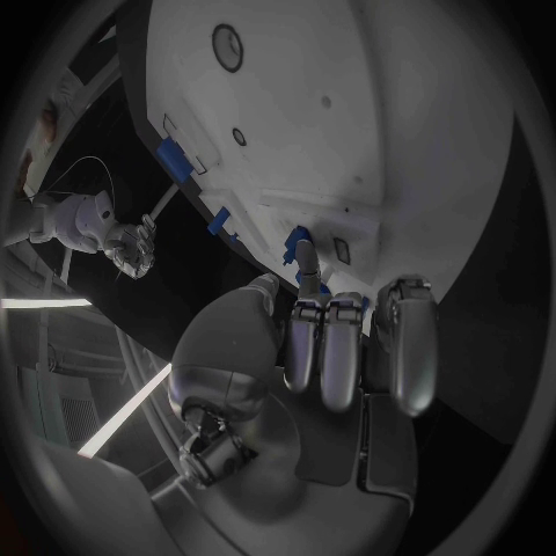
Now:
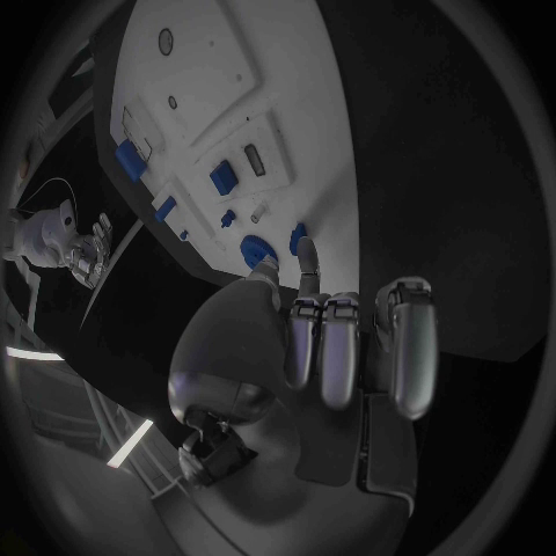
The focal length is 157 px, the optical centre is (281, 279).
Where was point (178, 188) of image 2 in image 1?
[235, 204]
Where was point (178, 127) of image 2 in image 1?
[245, 166]
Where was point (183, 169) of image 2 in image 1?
[243, 193]
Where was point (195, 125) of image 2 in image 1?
[270, 178]
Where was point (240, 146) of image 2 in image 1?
[329, 233]
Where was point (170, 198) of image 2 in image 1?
[224, 209]
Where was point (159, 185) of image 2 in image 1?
[209, 186]
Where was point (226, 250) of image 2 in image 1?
[278, 262]
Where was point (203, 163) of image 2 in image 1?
[274, 211]
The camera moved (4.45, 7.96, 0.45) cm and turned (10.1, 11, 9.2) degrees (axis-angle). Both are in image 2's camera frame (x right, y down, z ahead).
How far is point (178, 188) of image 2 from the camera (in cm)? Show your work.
In image 1: (235, 204)
Lens distortion: too large to triangulate
Depth by eye ≈ 19.7 cm
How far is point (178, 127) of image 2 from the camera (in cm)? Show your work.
In image 1: (245, 166)
Lens distortion: too large to triangulate
Depth by eye ≈ 11.4 cm
